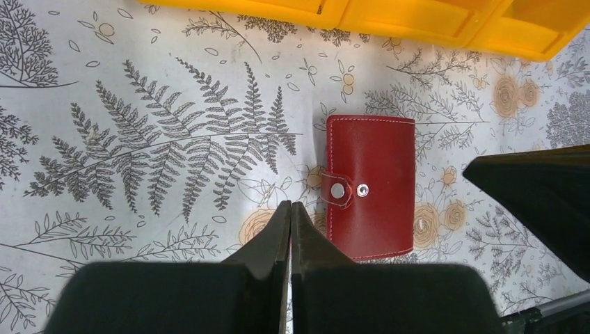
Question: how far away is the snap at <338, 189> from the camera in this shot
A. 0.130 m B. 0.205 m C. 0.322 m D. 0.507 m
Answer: B.

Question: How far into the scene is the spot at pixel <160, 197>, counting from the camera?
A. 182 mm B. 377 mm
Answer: A.

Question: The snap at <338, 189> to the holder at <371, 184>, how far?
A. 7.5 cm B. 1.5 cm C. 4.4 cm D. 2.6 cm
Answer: D.

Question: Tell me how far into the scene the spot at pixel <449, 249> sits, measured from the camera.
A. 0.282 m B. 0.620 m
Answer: A.

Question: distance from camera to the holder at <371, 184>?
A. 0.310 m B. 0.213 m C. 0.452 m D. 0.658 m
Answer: B.

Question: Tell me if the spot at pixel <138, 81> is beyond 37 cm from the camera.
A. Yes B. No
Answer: B.

